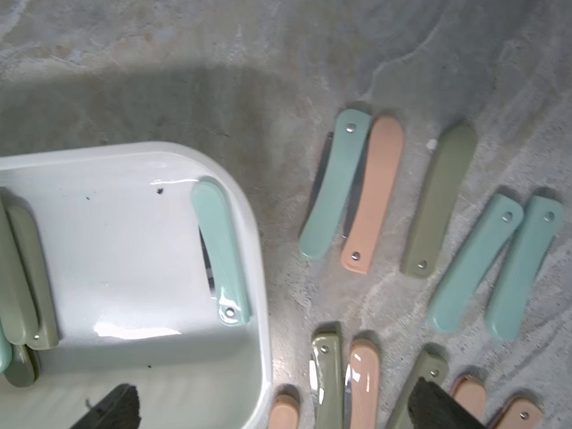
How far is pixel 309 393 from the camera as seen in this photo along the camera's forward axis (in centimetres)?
23.4

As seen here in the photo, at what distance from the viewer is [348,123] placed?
0.204 meters

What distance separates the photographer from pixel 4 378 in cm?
20.6

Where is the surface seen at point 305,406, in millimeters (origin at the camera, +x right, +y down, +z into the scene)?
(15, 142, 235)

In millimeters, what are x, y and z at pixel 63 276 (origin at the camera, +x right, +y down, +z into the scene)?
(-162, 42, 209)

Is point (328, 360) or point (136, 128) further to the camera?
point (328, 360)

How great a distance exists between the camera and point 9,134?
0.196m

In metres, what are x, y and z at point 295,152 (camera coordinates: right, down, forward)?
(0.006, -0.039, 0.209)

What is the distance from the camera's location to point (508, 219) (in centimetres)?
21.7

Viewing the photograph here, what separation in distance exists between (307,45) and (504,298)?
0.214m

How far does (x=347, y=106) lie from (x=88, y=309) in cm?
23.0

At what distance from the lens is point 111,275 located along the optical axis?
21.1 cm

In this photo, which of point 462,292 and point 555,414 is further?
point 555,414

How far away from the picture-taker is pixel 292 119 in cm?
20.6

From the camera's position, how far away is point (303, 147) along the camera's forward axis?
0.209 meters

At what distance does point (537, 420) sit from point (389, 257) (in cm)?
18.1

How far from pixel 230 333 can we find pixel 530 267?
216 mm

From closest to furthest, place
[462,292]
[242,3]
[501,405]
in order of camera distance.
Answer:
[242,3], [462,292], [501,405]

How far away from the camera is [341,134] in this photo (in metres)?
0.205

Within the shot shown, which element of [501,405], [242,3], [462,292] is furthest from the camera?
[501,405]

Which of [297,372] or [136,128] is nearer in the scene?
[136,128]

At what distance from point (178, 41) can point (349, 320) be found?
216 mm

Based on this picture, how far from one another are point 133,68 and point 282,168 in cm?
11.5
